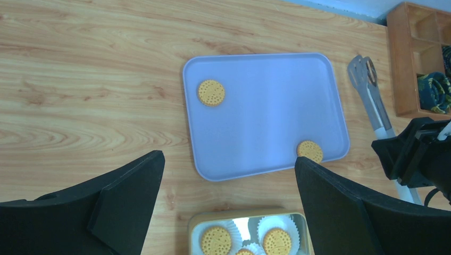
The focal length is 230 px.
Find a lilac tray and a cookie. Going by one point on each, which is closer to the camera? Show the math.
Lilac tray: at (279, 110), depth: about 43.9 cm
Cookie: at (216, 239), depth: about 35.8 cm
Compare the depths: 35.8 < 43.9
Closer to the camera: cookie
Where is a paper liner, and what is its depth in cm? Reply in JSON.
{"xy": [279, 221], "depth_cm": 36.9}
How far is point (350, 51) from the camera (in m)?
0.512
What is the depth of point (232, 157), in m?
0.401
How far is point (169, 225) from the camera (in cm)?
36.0
